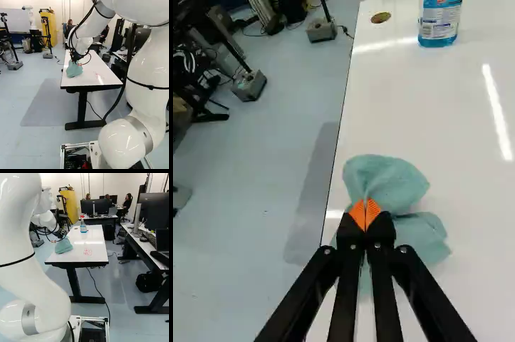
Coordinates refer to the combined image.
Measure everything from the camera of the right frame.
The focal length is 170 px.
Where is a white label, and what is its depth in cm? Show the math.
Location: (439, 24)
Opposite edges: (421, 22), (458, 22)
Size in the image = 458 - 421 = 37 px
True size ≈ 9.7 cm
Distance = focal length * true size / size in the image = 170 * 9.7 / 37 = 44.6 cm
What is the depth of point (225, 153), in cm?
168.7
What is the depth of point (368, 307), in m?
0.253
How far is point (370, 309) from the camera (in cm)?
25.1
